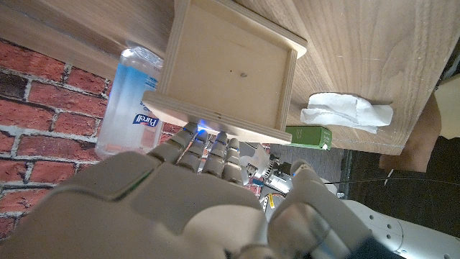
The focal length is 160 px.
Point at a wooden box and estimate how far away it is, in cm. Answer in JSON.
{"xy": [233, 53], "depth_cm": 15.3}
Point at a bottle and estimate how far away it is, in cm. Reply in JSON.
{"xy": [131, 126], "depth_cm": 26.5}
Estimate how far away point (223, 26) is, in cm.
14.9
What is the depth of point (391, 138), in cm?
45.5
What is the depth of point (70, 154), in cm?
49.8
